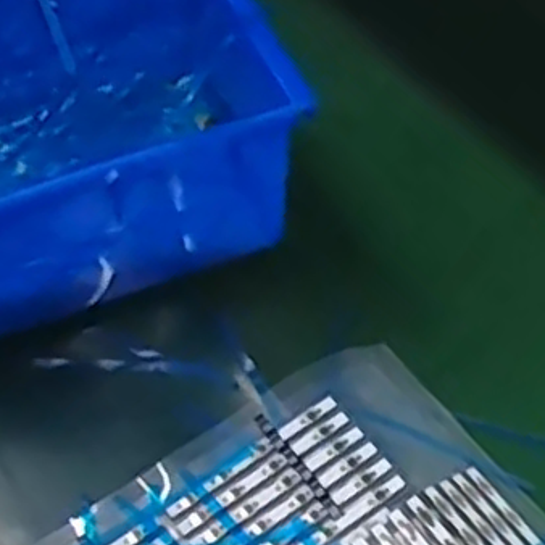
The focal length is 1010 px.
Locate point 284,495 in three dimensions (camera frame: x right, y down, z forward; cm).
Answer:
(0.4, 6.5, 29.0)

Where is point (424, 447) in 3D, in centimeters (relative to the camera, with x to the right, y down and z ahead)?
(4.6, 5.3, 30.5)

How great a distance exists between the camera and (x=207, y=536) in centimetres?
28.6

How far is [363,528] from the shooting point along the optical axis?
0.283 metres

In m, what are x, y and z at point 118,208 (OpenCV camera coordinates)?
(-0.046, -0.019, 0.303)

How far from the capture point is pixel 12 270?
0.303 metres

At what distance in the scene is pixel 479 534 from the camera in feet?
0.927

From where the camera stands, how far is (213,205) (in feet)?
1.040

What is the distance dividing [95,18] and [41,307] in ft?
0.342

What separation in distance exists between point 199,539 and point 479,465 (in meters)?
0.089

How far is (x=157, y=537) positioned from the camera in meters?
0.285

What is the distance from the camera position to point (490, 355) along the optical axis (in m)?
0.483

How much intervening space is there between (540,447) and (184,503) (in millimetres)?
267

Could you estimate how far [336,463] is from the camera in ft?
0.967

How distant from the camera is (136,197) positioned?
0.993ft
